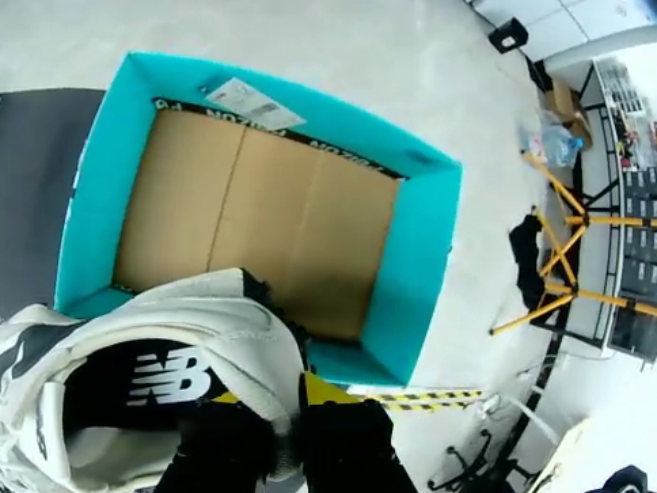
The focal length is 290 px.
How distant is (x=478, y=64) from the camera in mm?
1592

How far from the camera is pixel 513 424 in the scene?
1.941m

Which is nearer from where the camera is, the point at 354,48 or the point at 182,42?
the point at 182,42

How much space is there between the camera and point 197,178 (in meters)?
0.364

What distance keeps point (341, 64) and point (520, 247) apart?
1.606m

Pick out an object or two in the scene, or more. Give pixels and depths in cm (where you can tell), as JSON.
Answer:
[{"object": "shoebox", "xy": [98, 211], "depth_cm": 24.3}, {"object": "sneaker", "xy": [152, 386]}]

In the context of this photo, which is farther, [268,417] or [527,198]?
[527,198]

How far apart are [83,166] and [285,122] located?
246 mm

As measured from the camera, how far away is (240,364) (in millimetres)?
83

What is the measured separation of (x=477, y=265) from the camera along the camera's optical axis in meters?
1.574

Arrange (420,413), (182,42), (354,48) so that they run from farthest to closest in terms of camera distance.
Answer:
(420,413), (354,48), (182,42)

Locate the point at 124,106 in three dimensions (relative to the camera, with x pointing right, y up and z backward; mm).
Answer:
(-218, 164, -232)

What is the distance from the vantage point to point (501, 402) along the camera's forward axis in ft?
5.918

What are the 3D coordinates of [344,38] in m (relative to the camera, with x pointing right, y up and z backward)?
(0.127, 1.123, -1.258)

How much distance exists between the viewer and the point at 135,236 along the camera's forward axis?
336 millimetres

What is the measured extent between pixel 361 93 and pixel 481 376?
75.88 inches

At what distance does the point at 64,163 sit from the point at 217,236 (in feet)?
0.961

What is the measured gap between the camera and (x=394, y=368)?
34.1 cm
